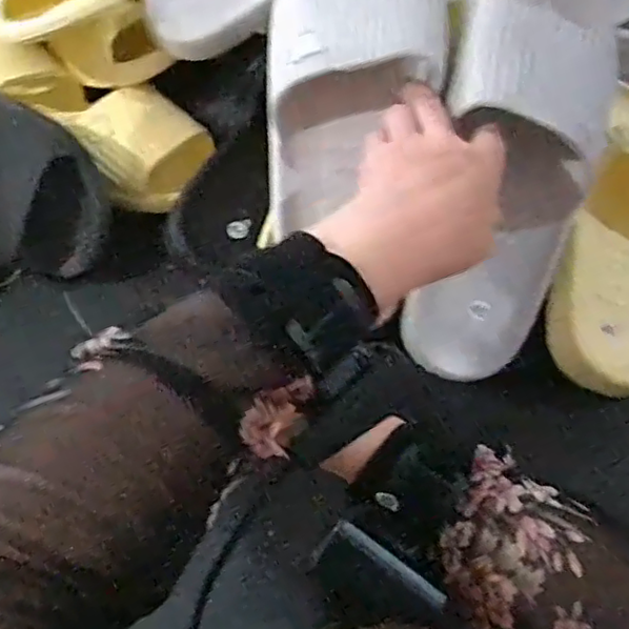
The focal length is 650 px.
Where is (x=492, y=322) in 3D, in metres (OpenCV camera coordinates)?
(0.119, 0.005, 0.429)

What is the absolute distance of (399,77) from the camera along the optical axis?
0.40 metres

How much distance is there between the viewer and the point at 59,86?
589 mm

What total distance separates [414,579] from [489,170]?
0.22m

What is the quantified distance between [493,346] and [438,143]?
0.495ft

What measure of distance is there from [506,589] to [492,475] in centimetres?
5.4

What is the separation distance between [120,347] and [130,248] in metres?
0.27

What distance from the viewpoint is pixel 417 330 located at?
431mm

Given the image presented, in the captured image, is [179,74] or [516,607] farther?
[179,74]

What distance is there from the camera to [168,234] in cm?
48.7

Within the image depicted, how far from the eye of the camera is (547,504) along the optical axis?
0.33 meters

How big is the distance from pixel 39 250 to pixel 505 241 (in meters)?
0.33

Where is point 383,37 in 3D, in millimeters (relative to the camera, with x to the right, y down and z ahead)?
(42, -169, 394)

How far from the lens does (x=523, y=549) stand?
0.32 meters

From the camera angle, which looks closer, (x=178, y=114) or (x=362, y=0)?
(x=362, y=0)

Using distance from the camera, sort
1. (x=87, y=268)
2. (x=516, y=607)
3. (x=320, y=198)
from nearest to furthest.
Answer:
(x=516, y=607) < (x=320, y=198) < (x=87, y=268)

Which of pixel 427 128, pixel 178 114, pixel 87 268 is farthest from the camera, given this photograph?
pixel 178 114

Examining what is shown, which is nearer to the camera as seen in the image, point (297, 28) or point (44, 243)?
point (297, 28)

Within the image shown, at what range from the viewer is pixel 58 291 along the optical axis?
494mm

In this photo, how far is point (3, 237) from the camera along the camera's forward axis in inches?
19.09

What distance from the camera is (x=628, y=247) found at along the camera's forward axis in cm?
45.1

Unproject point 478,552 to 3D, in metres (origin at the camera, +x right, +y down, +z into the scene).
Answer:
(0.082, 0.119, 0.323)

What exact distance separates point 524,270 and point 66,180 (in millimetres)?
327
